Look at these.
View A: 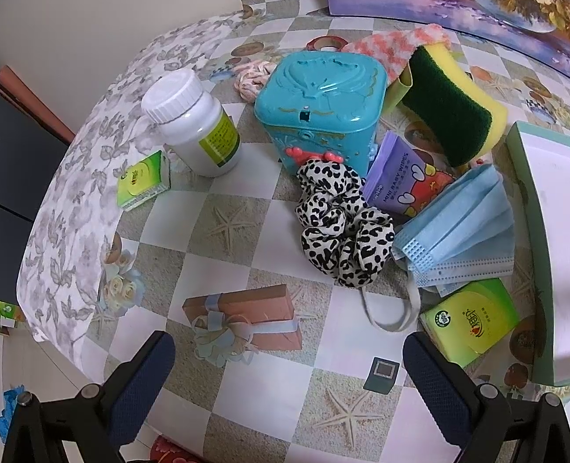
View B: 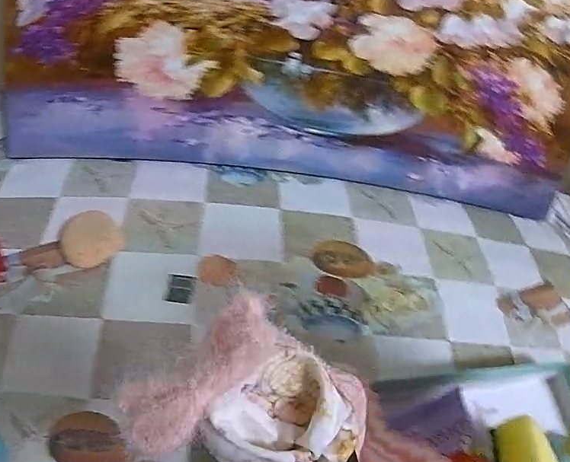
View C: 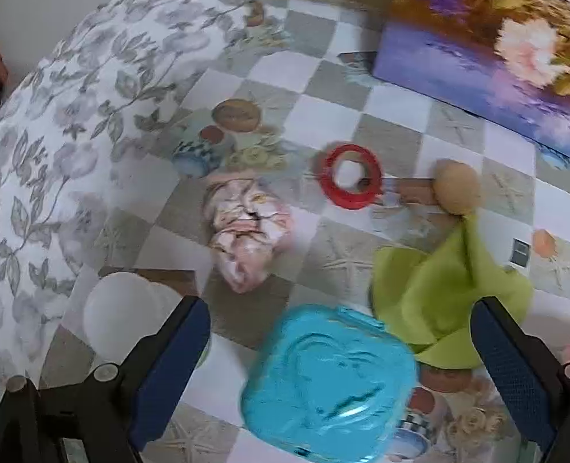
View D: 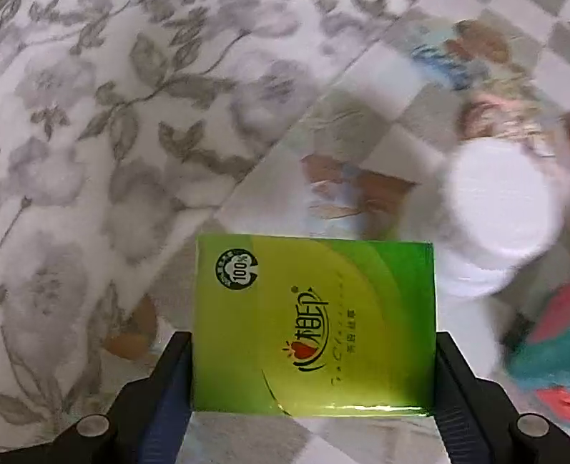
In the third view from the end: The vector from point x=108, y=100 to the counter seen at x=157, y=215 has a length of 124mm.
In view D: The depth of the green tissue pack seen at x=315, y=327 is 107mm.
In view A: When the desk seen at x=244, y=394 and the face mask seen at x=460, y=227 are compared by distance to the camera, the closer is the face mask.
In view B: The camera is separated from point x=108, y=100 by 399mm.
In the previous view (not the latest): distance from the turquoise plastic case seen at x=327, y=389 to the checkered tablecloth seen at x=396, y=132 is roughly 258mm
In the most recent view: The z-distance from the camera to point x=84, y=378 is 211mm.
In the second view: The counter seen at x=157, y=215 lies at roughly 387mm from the camera.
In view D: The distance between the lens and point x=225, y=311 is 108mm.
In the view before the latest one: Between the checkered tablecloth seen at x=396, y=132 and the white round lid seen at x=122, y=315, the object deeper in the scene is the checkered tablecloth.
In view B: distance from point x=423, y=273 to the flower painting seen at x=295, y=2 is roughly 263mm
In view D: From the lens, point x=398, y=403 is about 103mm away.
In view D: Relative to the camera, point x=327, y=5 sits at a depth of 319mm.
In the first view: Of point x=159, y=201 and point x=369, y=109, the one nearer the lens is point x=369, y=109.
